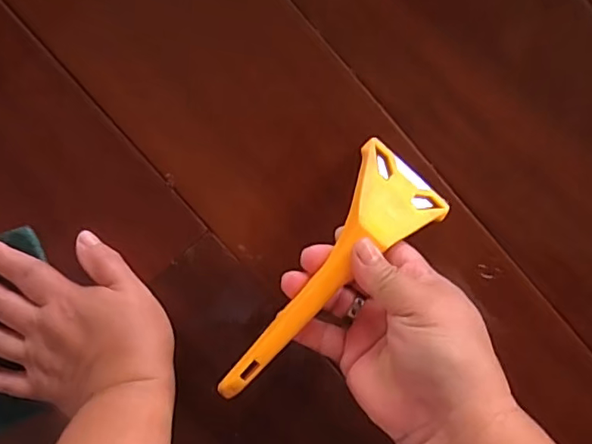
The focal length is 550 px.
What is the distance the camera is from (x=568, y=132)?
1.065 ft

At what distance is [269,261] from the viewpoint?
33.4 cm

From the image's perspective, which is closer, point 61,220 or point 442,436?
point 442,436

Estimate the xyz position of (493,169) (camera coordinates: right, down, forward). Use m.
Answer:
(0.119, -0.032, 0.330)

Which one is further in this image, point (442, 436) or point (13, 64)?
point (13, 64)

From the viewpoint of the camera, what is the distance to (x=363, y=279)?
27.0cm

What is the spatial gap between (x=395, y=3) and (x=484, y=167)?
111 millimetres

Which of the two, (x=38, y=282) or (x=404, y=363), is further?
(x=38, y=282)

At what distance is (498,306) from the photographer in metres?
0.337

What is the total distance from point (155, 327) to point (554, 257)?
243 millimetres

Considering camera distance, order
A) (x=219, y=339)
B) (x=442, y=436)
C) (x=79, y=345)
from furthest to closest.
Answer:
(x=219, y=339) > (x=79, y=345) > (x=442, y=436)

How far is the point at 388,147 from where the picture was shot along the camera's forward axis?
323mm

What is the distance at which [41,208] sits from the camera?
0.339m

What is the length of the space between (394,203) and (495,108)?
0.088m

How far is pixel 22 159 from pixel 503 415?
0.997 ft

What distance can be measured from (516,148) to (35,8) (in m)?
0.299

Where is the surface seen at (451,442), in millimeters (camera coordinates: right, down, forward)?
(69, 98, 241)

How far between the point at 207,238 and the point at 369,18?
0.535ft

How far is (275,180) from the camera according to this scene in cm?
33.0

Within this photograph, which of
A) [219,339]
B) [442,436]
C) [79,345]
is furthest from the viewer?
[219,339]

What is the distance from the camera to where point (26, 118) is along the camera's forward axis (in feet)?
1.099

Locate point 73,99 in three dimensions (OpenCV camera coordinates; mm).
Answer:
(-134, -74, 330)

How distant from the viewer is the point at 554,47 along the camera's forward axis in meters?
0.320
